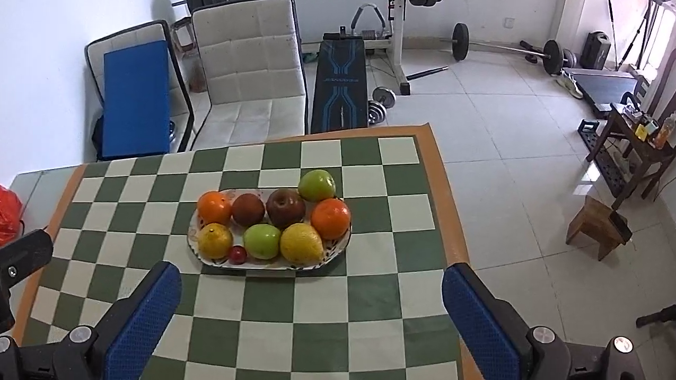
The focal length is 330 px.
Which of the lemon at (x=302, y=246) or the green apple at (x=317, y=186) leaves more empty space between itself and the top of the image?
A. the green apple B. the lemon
B.
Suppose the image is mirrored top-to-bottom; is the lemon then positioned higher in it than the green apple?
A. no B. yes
B.
